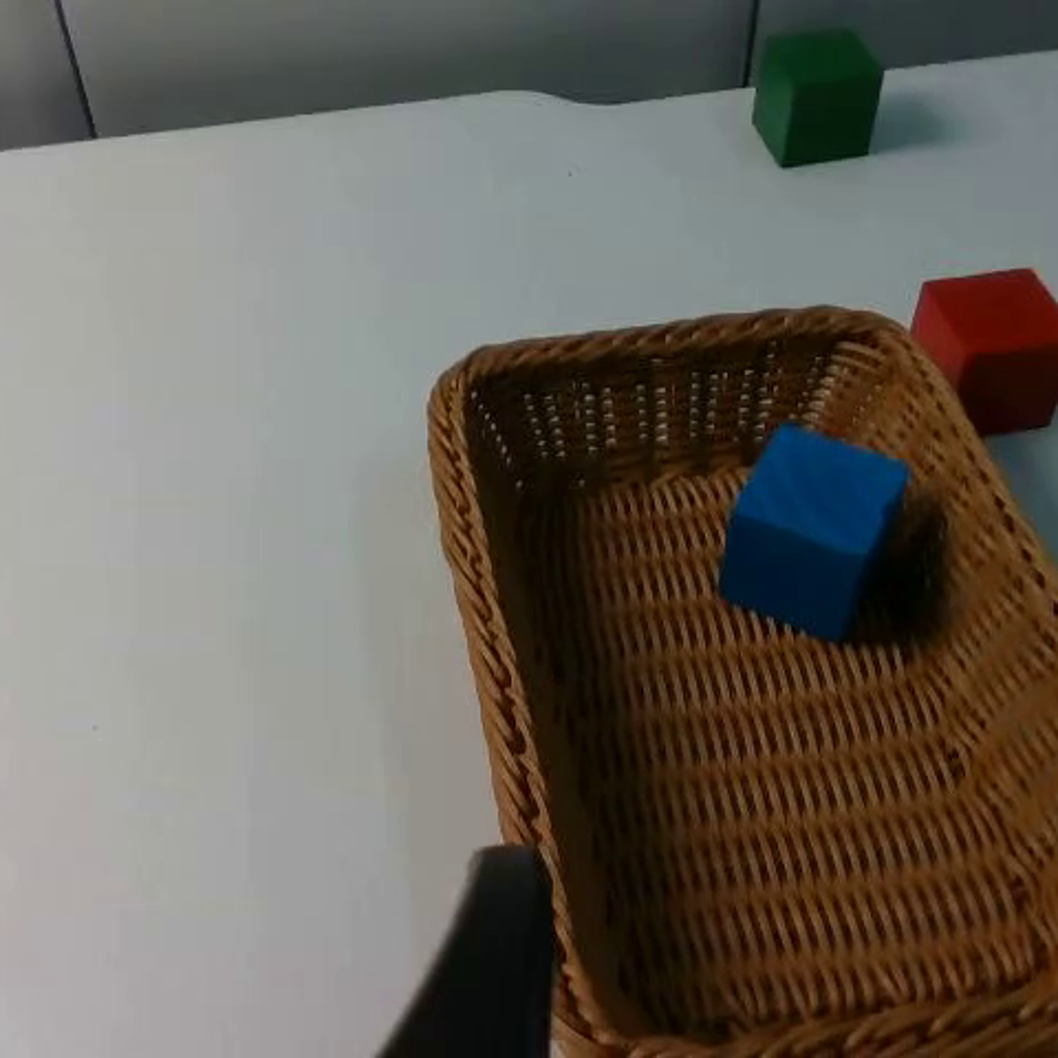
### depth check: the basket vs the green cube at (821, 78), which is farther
green cube

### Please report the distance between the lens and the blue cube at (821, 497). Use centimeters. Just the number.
47.9

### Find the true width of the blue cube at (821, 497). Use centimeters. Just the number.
5.1

